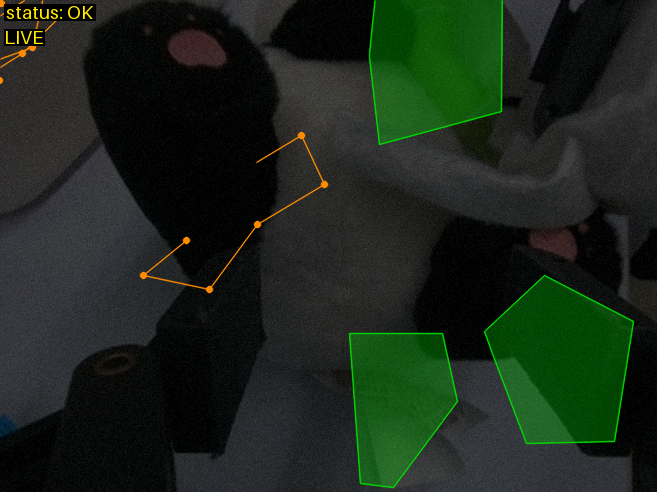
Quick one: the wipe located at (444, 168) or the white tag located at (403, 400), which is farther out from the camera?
white tag
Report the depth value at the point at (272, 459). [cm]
19
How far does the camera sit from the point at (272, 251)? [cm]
14
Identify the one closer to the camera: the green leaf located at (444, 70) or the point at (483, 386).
green leaf located at (444, 70)
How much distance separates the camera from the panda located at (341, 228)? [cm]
13
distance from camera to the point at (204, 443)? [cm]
7
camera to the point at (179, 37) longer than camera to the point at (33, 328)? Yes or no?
no
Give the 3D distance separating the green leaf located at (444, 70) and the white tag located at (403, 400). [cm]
14
